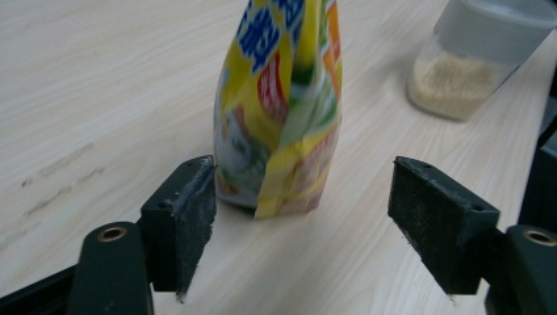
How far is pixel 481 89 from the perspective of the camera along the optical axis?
0.840 feet

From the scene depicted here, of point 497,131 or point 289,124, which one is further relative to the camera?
point 497,131

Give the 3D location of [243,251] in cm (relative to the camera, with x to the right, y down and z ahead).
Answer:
(-2.2, 6.0, 18.3)

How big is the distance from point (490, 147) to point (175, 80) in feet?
1.02

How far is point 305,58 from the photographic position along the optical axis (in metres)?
0.11

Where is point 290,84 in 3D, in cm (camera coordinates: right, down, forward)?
(0.5, -3.0, 11.6)

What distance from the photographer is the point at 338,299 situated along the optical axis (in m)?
0.17

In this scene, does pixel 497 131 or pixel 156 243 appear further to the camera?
pixel 497 131

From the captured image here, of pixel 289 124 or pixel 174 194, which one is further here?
pixel 289 124

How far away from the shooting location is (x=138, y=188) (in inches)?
7.97

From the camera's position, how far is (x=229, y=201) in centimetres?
18.9

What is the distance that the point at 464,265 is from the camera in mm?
71

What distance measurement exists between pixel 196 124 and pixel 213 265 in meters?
0.12

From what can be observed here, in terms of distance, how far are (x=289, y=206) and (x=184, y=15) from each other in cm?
30.9

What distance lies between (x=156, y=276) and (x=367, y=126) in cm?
23.6

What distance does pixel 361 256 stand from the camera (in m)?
0.19

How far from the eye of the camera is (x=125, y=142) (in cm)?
22.6

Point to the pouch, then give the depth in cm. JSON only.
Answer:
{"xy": [283, 118], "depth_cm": 12.6}
